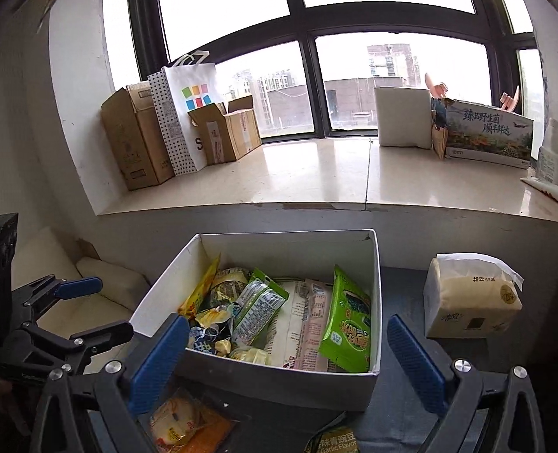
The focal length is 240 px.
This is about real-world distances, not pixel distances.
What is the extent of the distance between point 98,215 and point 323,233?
2.719 feet

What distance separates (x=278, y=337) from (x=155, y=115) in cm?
79.9

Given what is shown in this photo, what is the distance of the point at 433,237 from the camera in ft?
1.084

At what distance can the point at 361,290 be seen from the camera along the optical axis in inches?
12.67

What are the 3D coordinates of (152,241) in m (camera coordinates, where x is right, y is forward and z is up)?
(-0.369, 0.627, -0.037)

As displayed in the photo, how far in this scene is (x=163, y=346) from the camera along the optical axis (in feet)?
0.261

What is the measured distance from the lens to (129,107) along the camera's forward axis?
2.012ft

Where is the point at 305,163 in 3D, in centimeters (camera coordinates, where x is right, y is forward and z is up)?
(6.6, 58.2, 15.8)

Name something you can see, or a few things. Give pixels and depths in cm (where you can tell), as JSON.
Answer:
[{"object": "shopping bag", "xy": [184, 116], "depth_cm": 69.7}, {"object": "dark table", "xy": [406, 417], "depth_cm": 17.6}, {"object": "small green pea packet", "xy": [334, 446], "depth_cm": 15.3}, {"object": "window ledge", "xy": [309, 173]}, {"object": "white box", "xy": [274, 390], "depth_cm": 20.0}]

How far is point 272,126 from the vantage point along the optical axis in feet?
3.045

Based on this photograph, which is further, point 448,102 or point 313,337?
point 448,102

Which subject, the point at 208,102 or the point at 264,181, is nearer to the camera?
the point at 264,181

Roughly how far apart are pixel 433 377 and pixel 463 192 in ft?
1.337

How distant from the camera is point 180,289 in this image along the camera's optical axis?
1.123ft

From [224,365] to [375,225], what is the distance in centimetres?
30.1

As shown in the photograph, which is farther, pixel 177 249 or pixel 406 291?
pixel 177 249

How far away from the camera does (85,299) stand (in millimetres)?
918

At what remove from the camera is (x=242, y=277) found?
0.366m
